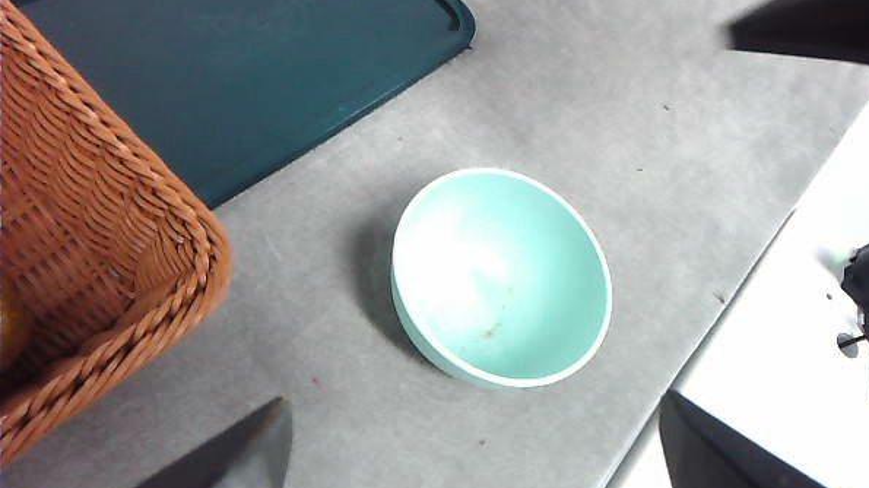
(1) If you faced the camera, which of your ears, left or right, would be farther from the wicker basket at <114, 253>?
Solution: left
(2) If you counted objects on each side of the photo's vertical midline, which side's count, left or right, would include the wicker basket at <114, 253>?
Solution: left
